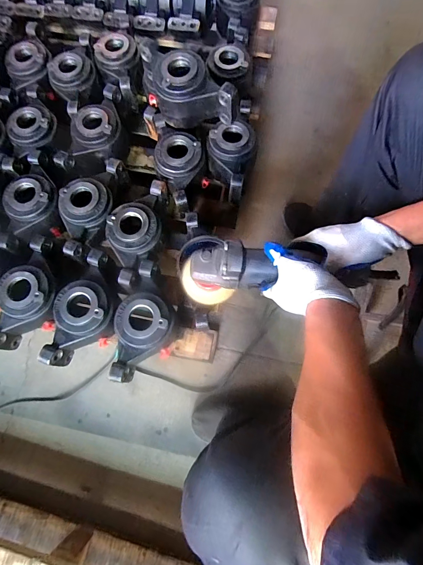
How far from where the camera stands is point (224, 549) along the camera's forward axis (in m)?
0.248

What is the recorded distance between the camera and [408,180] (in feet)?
1.430

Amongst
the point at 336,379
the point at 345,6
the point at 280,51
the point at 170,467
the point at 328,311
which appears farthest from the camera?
the point at 345,6

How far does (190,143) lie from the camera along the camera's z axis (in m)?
0.664

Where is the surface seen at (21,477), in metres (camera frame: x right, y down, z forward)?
(-0.415, 0.425, 0.678)

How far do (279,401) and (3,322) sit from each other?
0.593 m

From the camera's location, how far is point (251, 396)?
2.312 ft

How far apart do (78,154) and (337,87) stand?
810 mm

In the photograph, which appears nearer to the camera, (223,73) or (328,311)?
(328,311)

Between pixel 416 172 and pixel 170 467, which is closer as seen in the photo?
pixel 416 172

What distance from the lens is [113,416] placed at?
28.08 inches

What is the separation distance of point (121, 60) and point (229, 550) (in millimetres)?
918

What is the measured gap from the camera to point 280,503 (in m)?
0.257

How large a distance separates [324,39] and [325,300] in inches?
40.77

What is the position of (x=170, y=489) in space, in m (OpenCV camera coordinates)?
(-0.088, 0.442, 0.662)

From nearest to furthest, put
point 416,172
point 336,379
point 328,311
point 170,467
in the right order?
point 336,379, point 328,311, point 416,172, point 170,467

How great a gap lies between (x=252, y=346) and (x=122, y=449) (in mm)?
372

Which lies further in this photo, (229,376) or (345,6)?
(345,6)

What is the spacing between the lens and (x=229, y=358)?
2.420ft

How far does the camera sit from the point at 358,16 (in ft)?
3.475

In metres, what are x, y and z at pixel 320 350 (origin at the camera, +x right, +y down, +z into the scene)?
(0.111, 0.070, 0.317)

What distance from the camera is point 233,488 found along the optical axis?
0.260 m

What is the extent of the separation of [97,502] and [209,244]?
59.4cm
